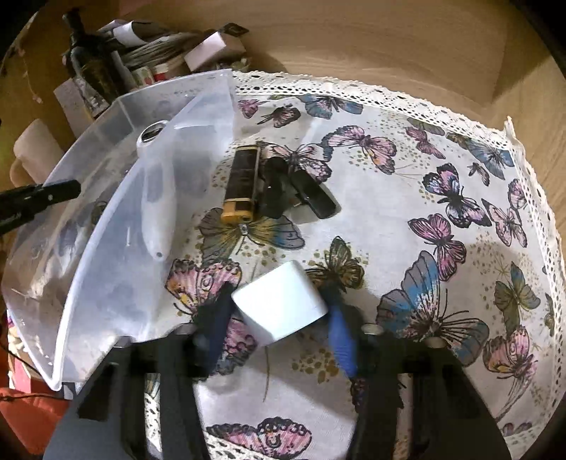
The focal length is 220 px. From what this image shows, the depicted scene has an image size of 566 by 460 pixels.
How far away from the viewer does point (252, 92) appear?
0.255 metres

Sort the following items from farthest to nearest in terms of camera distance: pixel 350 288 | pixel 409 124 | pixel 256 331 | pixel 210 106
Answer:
pixel 409 124, pixel 210 106, pixel 350 288, pixel 256 331

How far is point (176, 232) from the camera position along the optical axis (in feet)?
0.519

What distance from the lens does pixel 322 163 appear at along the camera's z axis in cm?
18.1

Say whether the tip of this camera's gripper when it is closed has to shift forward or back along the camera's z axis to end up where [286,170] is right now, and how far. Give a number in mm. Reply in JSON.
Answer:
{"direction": "forward", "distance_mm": 39}

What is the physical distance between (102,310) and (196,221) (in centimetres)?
9.8

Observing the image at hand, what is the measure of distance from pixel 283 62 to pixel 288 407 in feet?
1.393

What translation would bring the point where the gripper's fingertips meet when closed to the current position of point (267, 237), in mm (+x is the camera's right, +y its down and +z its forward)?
(-8, -34, 19)

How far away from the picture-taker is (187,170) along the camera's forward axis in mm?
175

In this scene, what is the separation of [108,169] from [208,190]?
19.4 cm

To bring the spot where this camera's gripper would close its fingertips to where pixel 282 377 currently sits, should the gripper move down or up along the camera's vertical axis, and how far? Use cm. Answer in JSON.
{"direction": "down", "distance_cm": 4.1}

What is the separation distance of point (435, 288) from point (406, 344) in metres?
0.076

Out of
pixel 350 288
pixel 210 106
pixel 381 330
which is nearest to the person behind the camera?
pixel 381 330

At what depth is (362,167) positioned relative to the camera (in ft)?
0.579

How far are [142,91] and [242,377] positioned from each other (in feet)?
0.928

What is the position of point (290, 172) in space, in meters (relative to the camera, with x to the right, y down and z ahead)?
(0.011, -0.052, 0.177)

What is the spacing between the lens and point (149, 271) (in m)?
0.133

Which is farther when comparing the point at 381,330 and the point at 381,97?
the point at 381,97

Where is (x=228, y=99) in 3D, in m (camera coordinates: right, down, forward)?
(-0.046, -0.129, 0.176)

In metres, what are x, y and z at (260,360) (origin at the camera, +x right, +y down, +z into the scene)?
(-0.009, 0.069, 0.107)

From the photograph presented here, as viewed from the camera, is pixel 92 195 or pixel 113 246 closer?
pixel 113 246

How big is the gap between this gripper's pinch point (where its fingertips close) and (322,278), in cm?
2.8

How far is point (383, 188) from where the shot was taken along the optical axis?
16.3 centimetres

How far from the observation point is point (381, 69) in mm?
241

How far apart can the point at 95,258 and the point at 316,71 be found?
1.237 feet

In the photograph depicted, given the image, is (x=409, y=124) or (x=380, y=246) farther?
(x=409, y=124)

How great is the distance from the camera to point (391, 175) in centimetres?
17.0
